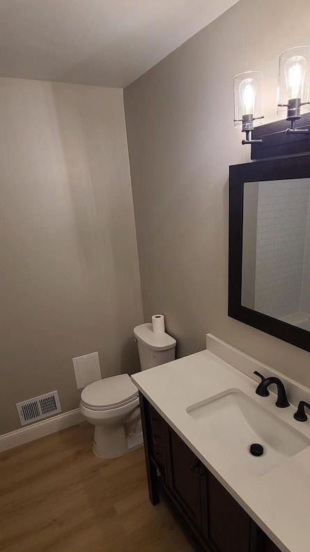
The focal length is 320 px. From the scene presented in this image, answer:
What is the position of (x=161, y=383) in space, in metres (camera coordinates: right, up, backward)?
(0.04, -0.52, -1.51)

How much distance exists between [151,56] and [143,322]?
5.68 feet

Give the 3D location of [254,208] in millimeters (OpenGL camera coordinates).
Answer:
(424, 278, -1383)

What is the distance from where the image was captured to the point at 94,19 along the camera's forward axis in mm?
1439

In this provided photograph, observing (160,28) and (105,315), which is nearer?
(160,28)

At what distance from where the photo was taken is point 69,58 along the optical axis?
178 centimetres

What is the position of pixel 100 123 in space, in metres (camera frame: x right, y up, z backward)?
(-0.34, 0.97, -2.24)

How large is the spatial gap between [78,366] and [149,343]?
0.68 m

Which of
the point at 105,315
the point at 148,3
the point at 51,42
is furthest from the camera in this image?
the point at 105,315

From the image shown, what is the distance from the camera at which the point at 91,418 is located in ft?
6.64

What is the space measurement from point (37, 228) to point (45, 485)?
5.37 feet

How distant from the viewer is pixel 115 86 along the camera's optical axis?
2200 mm

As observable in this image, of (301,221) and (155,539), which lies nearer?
(301,221)

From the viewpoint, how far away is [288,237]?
1.26 m

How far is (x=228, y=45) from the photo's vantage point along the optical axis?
141cm

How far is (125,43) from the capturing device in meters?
1.64

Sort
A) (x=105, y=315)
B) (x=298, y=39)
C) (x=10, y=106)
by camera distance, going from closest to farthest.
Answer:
1. (x=298, y=39)
2. (x=10, y=106)
3. (x=105, y=315)

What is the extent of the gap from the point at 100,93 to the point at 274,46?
50.7 inches

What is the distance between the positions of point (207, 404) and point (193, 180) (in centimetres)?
112

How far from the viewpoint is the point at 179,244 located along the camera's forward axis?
195 centimetres

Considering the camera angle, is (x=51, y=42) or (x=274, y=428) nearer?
(x=274, y=428)

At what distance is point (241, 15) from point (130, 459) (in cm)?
244

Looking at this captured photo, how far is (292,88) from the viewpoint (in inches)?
43.1
